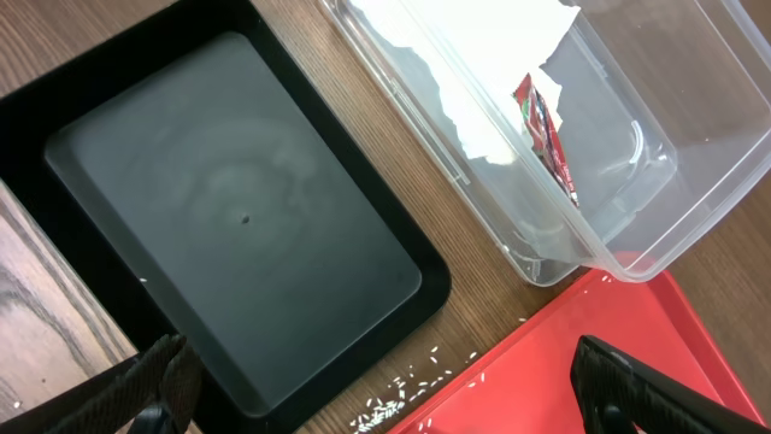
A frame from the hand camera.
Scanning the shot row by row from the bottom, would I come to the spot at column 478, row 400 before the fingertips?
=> yes
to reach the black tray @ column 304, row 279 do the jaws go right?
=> no
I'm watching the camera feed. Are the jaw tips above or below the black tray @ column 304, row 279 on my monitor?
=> below
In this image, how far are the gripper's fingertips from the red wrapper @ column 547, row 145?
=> 226 millimetres
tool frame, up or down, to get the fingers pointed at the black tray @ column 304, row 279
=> down
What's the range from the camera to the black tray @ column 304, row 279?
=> 294 millimetres
